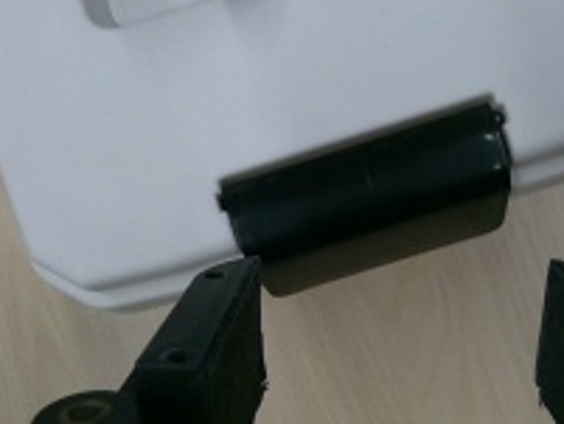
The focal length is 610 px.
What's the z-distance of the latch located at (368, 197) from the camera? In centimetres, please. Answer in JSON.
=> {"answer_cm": 14.5}
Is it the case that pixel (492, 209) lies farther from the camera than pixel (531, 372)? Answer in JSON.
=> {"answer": false}
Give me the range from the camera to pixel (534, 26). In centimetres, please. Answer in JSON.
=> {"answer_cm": 14.5}
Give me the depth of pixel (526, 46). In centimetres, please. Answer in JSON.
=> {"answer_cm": 14.5}
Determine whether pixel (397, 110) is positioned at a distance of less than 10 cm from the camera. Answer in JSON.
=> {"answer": false}
